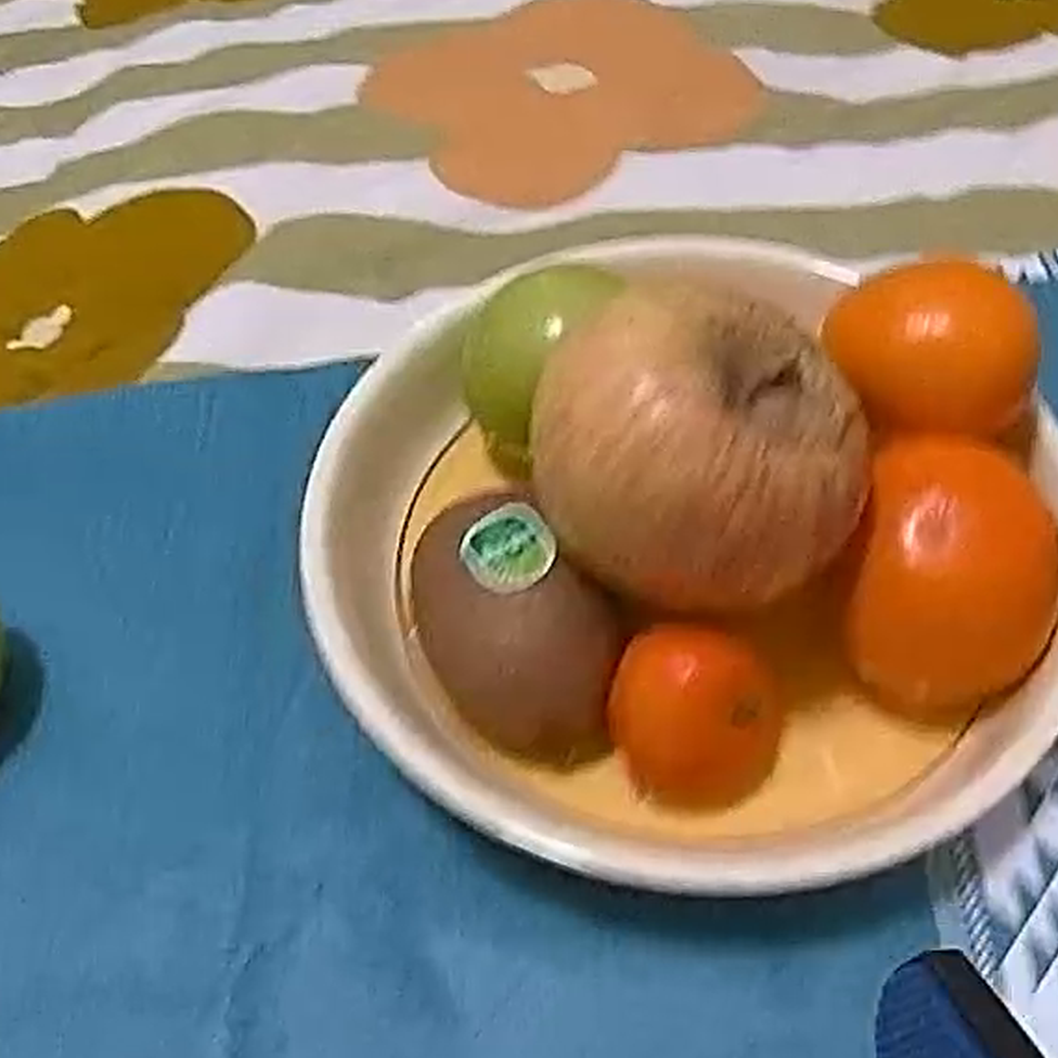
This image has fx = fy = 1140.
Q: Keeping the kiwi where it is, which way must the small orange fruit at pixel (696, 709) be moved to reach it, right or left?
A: left
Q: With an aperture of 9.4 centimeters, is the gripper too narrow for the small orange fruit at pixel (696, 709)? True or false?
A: false
